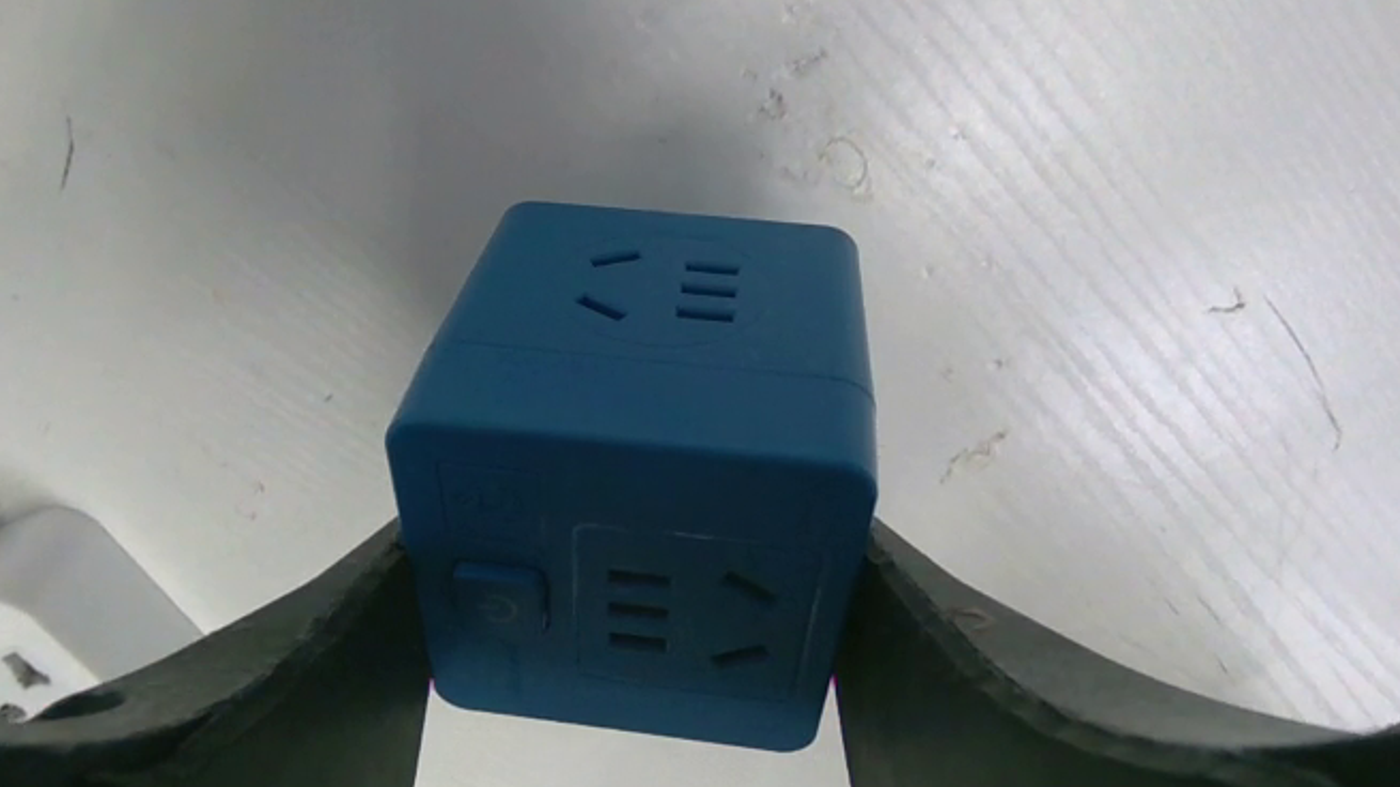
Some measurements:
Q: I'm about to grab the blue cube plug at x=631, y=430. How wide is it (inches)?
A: roughly 2.3 inches
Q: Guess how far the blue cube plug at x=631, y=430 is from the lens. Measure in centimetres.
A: 10.7 centimetres from the camera.
